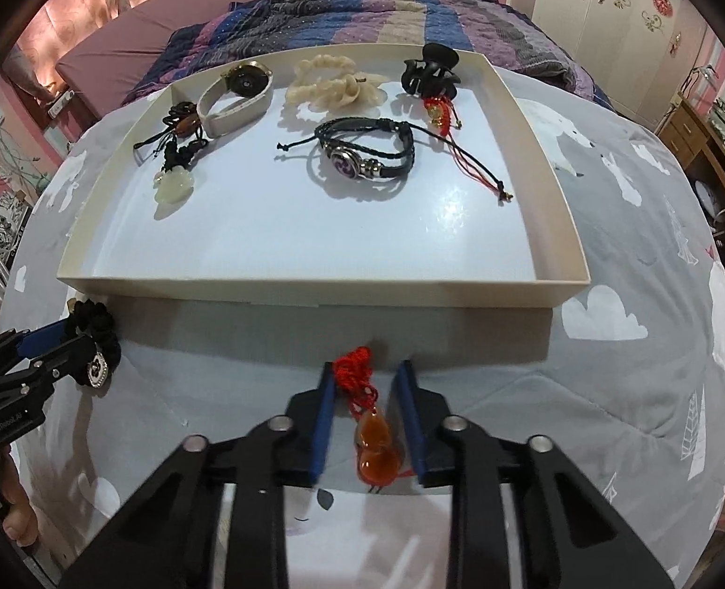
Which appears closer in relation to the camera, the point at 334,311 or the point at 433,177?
the point at 334,311

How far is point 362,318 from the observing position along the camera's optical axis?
0.14 m

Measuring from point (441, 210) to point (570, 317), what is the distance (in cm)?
9.6

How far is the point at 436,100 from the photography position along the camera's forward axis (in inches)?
7.17

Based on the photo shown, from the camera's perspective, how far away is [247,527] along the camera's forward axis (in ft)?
0.13

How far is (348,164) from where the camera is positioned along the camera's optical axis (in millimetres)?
152

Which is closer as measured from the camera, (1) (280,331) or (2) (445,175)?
(1) (280,331)

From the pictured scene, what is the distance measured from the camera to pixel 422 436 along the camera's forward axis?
76 mm

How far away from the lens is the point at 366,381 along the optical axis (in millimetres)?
120

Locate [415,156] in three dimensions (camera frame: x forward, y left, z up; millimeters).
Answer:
(171, -34, 90)

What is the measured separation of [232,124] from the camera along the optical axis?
0.19m

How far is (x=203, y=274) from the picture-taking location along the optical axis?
0.15 meters

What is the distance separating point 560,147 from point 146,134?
379mm

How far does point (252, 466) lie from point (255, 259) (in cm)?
11.4

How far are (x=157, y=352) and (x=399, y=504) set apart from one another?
0.490ft

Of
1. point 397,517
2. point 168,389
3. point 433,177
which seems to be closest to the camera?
point 397,517

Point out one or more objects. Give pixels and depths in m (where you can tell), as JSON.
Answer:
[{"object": "cream braided scrunchie", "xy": [332, 86], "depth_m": 0.168}, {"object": "pale jade pendant", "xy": [172, 187], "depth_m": 0.163}, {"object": "black braided bracelet", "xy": [366, 153]}, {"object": "red knotted cord", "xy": [354, 369]}, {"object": "orange gourd pendant", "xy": [377, 450], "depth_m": 0.111}, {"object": "white tray", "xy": [294, 286], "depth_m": 0.113}]

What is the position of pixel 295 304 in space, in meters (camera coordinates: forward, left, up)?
(0.138, 0.032, -0.005)
